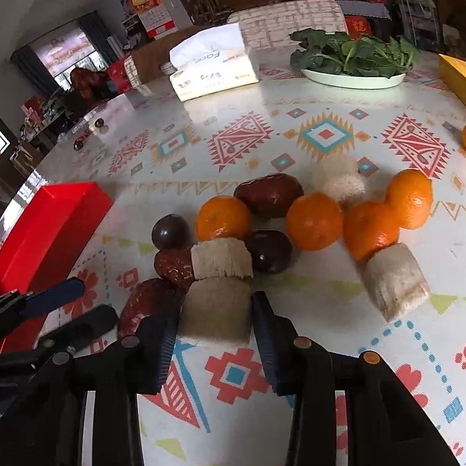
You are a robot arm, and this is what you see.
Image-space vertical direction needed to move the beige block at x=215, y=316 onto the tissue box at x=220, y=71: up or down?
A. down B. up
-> B.
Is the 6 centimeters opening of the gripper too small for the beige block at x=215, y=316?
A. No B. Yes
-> A.
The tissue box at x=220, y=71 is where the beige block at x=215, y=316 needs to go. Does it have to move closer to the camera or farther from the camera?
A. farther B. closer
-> A.
